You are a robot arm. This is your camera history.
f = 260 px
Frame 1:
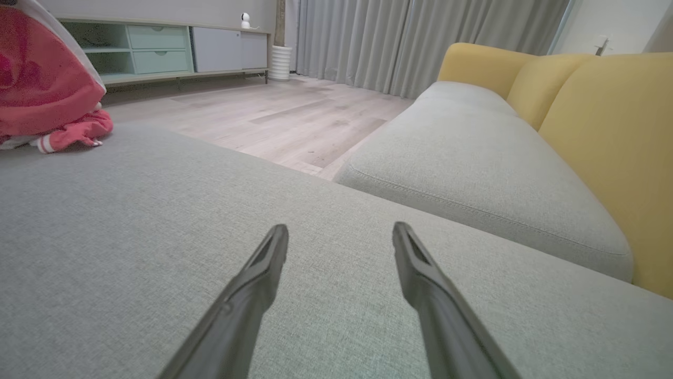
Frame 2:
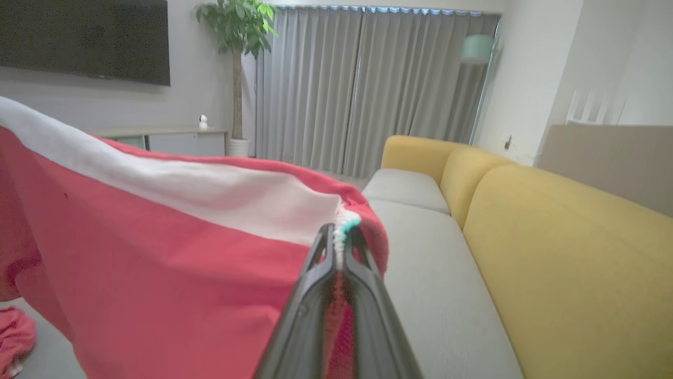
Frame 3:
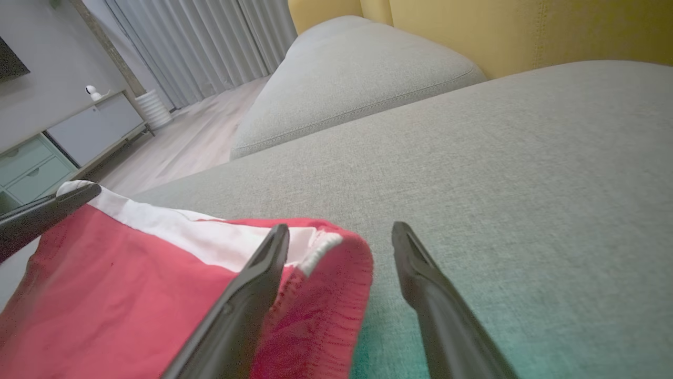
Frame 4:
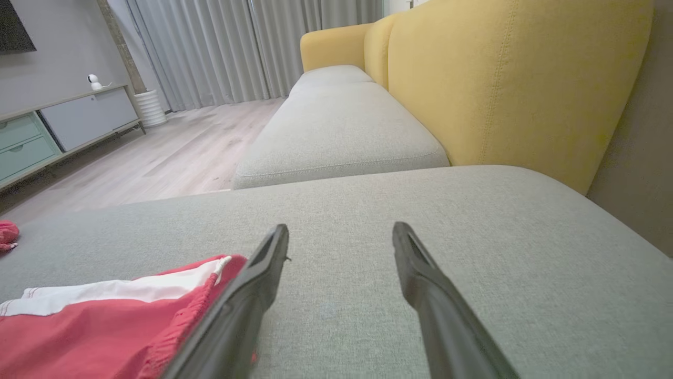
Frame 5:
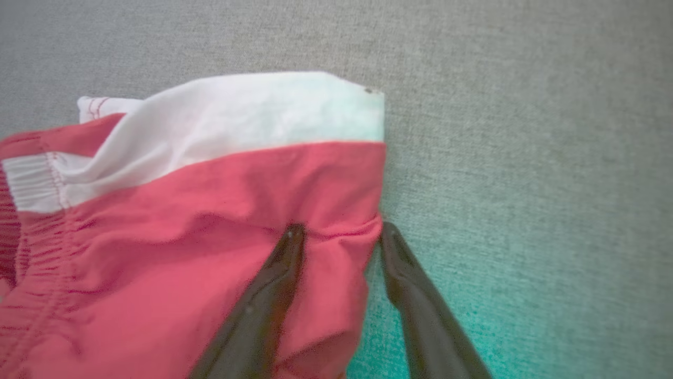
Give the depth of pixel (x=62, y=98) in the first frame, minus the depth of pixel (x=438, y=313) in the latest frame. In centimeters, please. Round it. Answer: 26 cm.
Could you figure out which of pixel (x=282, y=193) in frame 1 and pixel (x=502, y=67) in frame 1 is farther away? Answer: Pixel (x=502, y=67) in frame 1.
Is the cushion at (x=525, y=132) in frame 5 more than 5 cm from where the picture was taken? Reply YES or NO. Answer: YES.
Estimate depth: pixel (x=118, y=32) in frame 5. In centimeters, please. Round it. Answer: 16 cm.
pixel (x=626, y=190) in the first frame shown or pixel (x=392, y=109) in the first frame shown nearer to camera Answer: Pixel (x=626, y=190) in the first frame shown.
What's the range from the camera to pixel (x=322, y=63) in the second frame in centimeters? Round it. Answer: 347 cm.
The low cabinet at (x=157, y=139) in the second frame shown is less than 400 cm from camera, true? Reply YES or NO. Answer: YES.
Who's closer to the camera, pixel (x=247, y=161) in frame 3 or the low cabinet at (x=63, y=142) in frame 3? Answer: Pixel (x=247, y=161) in frame 3.
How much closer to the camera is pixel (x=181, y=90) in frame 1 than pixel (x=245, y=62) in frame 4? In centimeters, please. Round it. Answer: 119 cm.
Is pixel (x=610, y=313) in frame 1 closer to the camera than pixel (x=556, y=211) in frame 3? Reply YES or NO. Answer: NO.
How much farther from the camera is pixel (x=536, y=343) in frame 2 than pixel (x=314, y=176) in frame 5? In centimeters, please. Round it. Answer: 44 cm.
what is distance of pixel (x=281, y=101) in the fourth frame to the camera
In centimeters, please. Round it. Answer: 324 cm.
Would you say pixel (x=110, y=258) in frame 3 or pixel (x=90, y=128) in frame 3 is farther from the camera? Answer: Pixel (x=90, y=128) in frame 3.
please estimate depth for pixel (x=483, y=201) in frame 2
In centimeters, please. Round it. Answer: 116 cm.
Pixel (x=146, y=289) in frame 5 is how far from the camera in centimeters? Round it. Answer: 11 cm.
